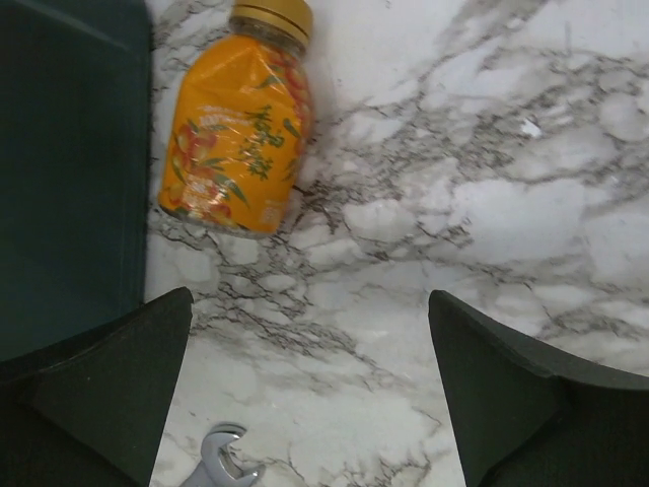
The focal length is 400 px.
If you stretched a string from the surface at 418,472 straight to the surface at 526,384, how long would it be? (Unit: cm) 18.4 cm.
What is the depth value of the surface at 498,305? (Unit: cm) 19.7 cm.
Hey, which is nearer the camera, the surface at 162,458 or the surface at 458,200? The surface at 458,200.
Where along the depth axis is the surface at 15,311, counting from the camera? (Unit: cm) 20.3 cm.
